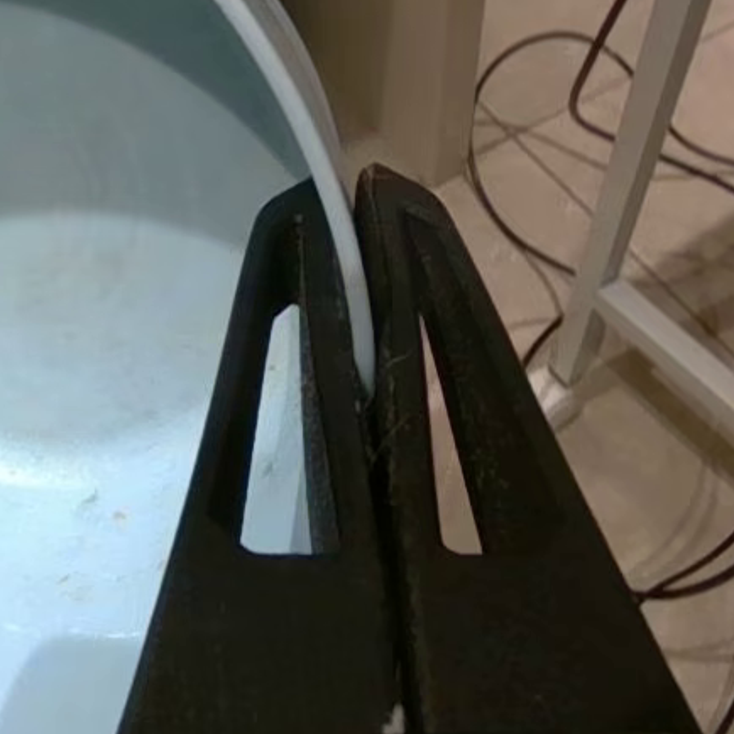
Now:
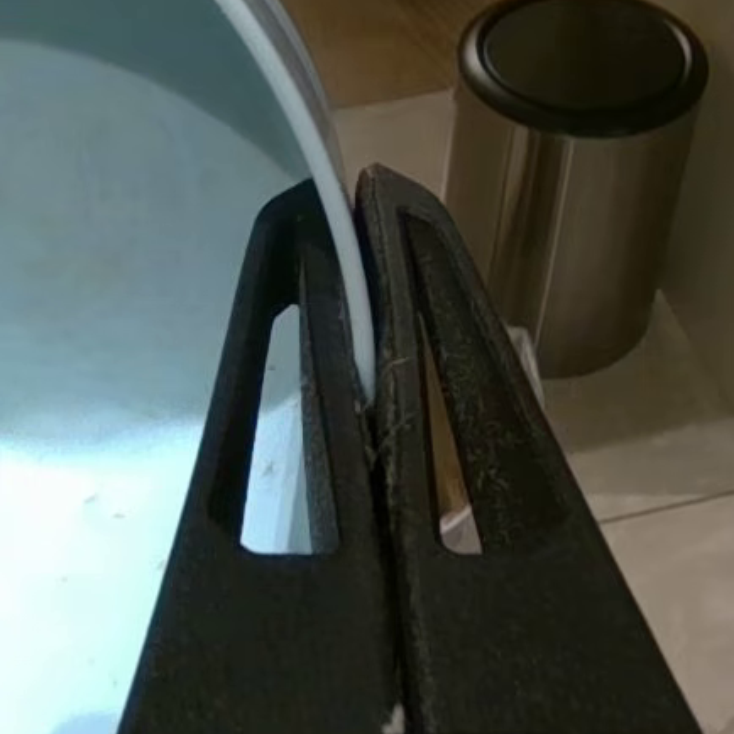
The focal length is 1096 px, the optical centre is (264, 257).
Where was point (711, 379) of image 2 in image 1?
[349, 105]
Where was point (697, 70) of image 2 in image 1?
out of view
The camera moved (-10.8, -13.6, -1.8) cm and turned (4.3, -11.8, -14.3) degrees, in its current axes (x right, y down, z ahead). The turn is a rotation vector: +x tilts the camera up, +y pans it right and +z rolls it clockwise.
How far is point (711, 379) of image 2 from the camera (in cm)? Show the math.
Match in image 1: (349, 105)
Lens distortion: small
Without the rotation = (349, 105) rotated by (-4.3, 11.8, 14.3) degrees = (606, 238)
Parallax in y = 238 - 379 = -141 px
Pixels from centre = 238 - 257 = -19 px
Depth = (focal length × move down - pixels from centre × move ahead) / parallax = (1096 × (-13.6) - (-19) × (-1.8)) / (-141) = (-14905.6 - 34.2) / (-141) = -14939.8 / (-141) = 106.0 cm
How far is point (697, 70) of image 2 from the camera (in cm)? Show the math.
Match in image 1: out of view, so can't triangulate
Depth by eye ≈ 90.7 cm
